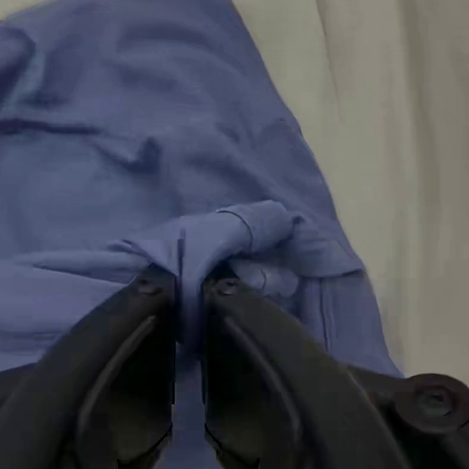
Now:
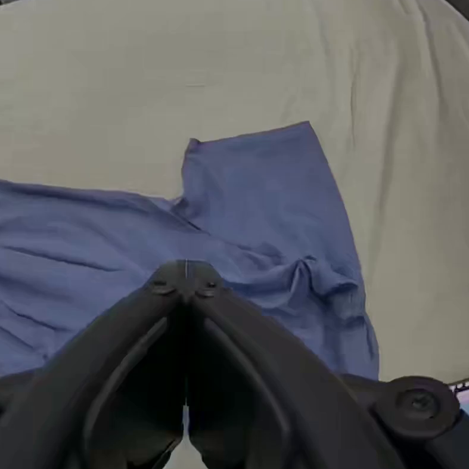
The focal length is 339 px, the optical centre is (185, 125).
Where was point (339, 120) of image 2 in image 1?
[299, 48]
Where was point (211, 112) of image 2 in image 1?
hidden
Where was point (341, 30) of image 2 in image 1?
out of view
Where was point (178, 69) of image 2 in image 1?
out of view
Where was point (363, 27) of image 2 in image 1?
out of view
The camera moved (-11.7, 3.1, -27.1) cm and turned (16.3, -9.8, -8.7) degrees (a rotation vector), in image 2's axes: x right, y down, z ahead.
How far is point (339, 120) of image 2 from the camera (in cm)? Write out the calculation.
Same point in image 1: (299, 48)
Lens distortion: too large to triangulate
Depth by eye ~ 46.4 cm
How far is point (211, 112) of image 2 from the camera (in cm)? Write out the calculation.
Same point in image 1: hidden, so can't triangulate
Depth by eye ~ 52.8 cm
